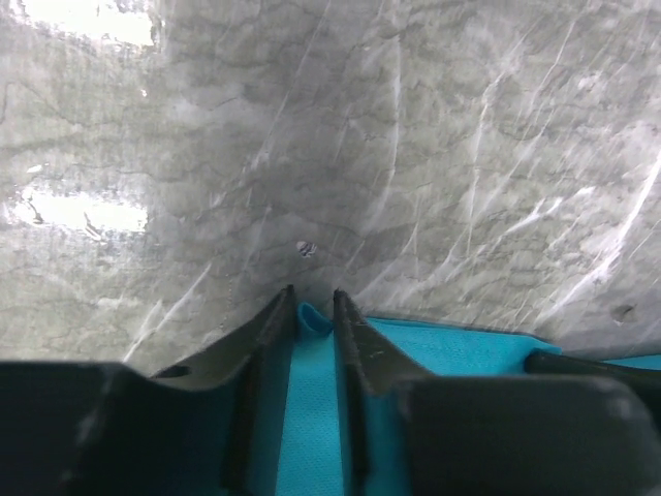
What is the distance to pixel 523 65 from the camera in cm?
13.7

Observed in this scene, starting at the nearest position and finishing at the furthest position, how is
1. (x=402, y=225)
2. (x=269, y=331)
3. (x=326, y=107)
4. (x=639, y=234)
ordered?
(x=269, y=331) < (x=326, y=107) < (x=402, y=225) < (x=639, y=234)

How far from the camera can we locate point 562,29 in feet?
0.443

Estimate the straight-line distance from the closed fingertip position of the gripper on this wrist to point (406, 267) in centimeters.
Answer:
4.0

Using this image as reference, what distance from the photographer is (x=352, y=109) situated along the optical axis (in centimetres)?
12.9

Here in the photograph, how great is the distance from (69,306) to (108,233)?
0.099ft

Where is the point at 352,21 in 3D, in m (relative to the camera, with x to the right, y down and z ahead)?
(0.007, -0.067, 0.118)

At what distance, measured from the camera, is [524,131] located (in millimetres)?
148

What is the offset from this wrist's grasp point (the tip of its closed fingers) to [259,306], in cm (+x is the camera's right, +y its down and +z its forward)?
(-2.0, 0.3, 0.2)

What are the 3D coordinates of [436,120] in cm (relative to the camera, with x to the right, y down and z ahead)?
(3.7, -4.4, 13.7)

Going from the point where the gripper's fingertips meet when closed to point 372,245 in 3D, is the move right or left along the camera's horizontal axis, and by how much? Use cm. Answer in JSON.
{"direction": "right", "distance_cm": 2.2}

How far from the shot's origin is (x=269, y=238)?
0.461 feet

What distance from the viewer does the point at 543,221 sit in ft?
0.552

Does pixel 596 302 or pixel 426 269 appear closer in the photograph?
pixel 426 269

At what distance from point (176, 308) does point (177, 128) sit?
62 millimetres

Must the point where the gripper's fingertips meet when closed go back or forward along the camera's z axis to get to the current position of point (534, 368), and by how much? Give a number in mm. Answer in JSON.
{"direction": "forward", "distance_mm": 45}

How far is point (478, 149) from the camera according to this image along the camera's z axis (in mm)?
146

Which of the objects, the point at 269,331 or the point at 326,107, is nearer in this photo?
the point at 269,331

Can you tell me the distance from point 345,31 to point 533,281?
5.25 inches

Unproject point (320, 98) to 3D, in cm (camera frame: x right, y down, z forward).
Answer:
(-0.3, -4.7, 12.5)

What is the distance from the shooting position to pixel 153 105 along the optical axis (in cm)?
11.4

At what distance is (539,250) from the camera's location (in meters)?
0.174

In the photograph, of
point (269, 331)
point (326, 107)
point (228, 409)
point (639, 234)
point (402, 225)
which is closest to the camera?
point (228, 409)

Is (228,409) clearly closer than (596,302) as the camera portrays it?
Yes

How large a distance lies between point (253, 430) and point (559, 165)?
0.486 feet

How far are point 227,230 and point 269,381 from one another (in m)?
0.056
